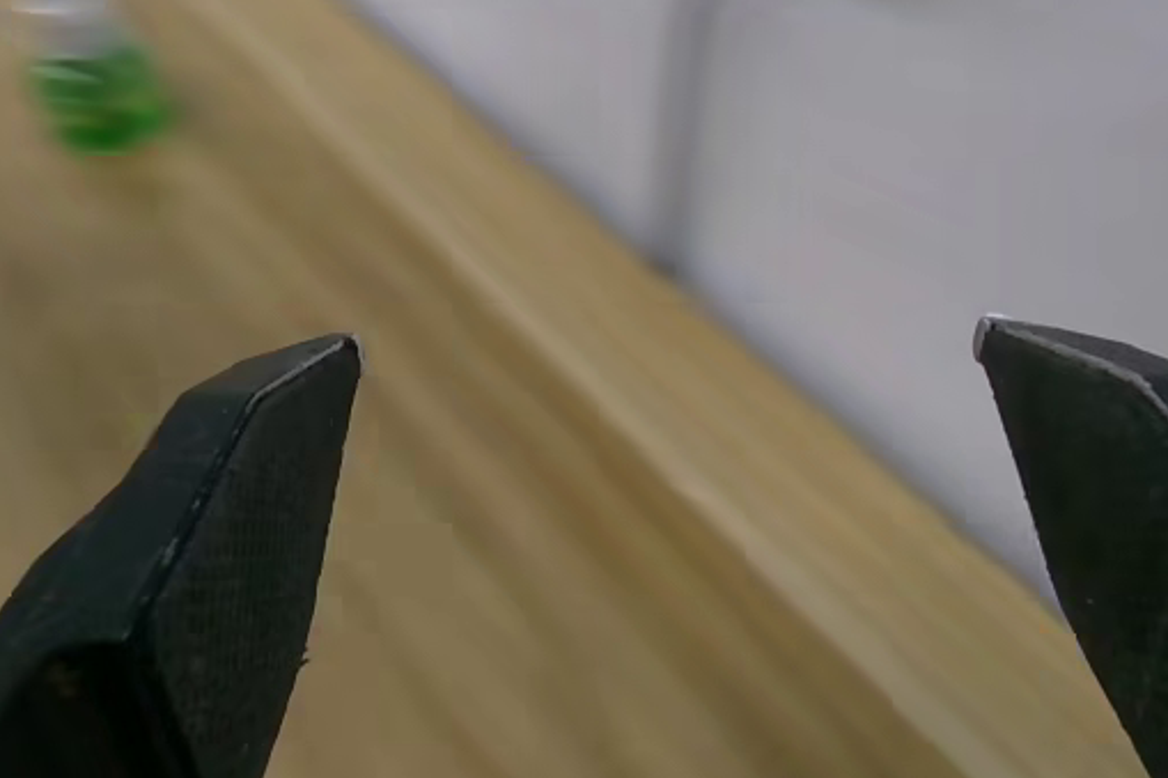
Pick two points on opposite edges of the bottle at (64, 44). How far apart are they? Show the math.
True span ≈ 3.1 cm
Edges: (34, 61), (117, 16)
Span in the image = √((117 - 34)² + (61 - 16)²) = 94 px
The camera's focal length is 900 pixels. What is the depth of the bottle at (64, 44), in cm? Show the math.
Distance = focal length · true span / span in the image = 900 · 3.1 / 94 = 29.7 cm
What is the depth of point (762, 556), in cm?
23.2
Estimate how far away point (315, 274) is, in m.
0.294
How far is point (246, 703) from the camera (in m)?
0.070
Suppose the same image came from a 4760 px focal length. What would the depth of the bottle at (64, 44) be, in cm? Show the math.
Distance = focal length · true span / span in the image = 4760 · 3.1 / 94 = 157.0 cm
